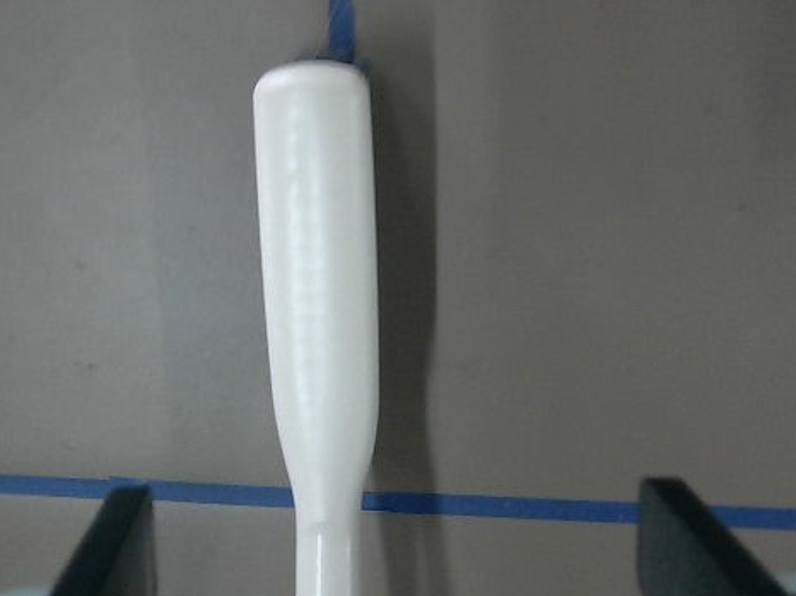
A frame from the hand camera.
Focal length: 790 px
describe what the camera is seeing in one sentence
A smooth white handle-like object with a narrower neck lies on a grey-brown surface marked with blue lines, with dark gripper fingertips at the bottom corners.
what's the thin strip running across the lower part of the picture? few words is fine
a blue line, looks like tape
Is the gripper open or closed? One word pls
Open
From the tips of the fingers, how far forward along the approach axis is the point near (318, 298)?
0.105 metres
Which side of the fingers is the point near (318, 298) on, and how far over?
0.017 metres left
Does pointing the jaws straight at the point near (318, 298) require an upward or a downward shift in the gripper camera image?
Up
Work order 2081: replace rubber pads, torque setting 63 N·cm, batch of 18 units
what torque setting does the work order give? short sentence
The torque setting is 63 N·cm.
